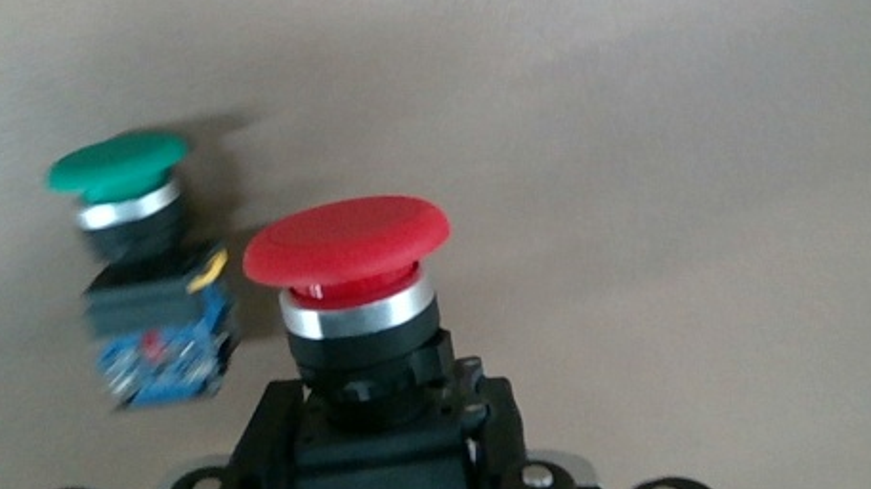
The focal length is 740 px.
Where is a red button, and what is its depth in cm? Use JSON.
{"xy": [344, 255], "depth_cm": 13.6}
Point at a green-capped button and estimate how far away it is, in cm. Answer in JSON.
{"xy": [119, 169], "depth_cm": 21.0}
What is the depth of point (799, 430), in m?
0.270
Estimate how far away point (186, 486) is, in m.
0.116
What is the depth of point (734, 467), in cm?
27.3
